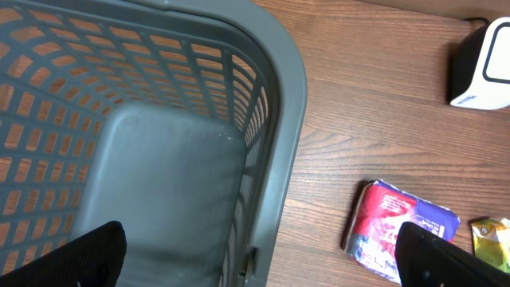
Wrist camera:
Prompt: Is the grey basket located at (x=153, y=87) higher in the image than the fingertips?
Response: Yes.

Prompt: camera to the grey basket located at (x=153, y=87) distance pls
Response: The grey basket sits about 33 cm away.

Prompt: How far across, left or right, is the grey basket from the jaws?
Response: About 13 cm to the left.

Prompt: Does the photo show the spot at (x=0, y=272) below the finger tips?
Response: Yes.

